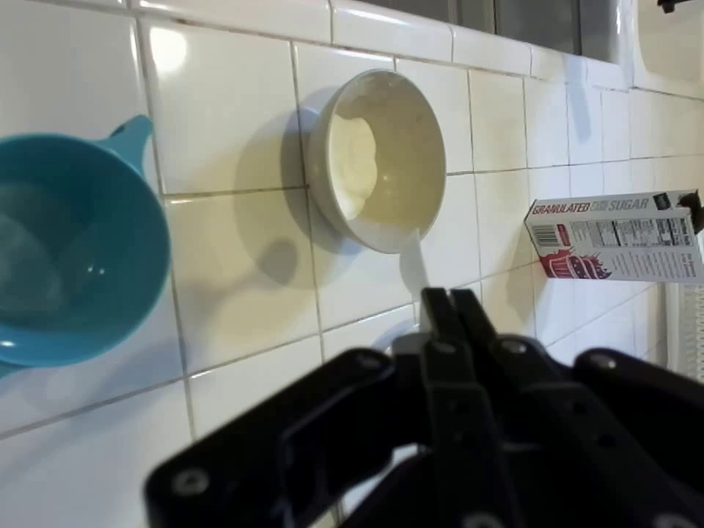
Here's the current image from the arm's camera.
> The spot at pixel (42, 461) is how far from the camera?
Approximately 28.1 cm.
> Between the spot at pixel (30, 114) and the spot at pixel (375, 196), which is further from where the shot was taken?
The spot at pixel (375, 196).
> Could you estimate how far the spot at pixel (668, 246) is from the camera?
Approximately 53.9 cm.
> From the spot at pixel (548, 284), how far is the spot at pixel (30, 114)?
Approximately 57.8 cm.
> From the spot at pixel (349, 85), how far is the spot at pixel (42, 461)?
Approximately 27.6 cm.
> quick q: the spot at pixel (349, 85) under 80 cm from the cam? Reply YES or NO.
YES.
